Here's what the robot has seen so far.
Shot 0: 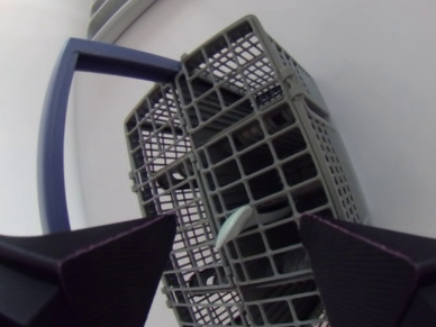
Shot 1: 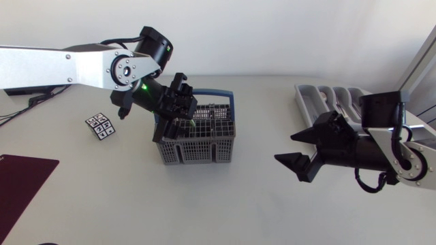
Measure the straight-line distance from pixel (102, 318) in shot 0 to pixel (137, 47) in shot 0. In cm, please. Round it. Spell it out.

forty-seven centimetres

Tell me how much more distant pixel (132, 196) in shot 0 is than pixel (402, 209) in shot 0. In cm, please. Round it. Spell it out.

twenty-four centimetres

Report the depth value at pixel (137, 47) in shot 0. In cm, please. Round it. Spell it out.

forty-three centimetres

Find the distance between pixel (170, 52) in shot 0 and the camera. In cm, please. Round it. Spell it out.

thirty-seven centimetres

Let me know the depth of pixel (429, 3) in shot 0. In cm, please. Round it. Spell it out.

fifteen centimetres

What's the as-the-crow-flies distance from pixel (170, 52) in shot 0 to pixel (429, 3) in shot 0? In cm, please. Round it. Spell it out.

thirty-six centimetres

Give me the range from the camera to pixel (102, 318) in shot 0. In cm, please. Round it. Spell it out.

five centimetres

